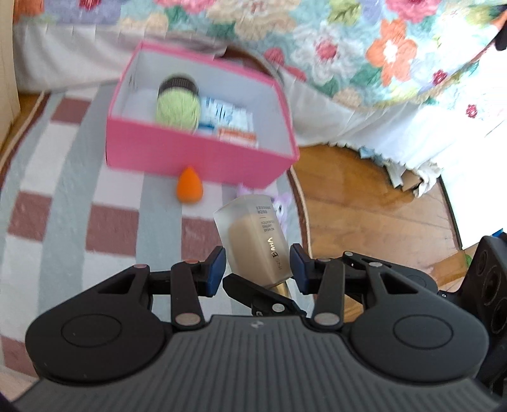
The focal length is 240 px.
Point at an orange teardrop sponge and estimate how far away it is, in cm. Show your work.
Pixel: (189, 184)
Edge pixels: (189, 167), (189, 204)
Apparent span = 204 - 167 = 37 px
True span ≈ 5.3 cm
Depth = focal length * true span / apparent span = 240 * 5.3 / 37 = 34.4 cm
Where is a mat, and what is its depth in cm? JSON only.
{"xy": [63, 177], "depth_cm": 25.4}
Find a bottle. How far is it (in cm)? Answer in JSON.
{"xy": [253, 234], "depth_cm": 14.5}
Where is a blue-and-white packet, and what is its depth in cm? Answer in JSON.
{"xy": [225, 115], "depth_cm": 44.9}
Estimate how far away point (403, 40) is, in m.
0.367
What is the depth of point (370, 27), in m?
0.305
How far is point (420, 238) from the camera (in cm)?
76.6
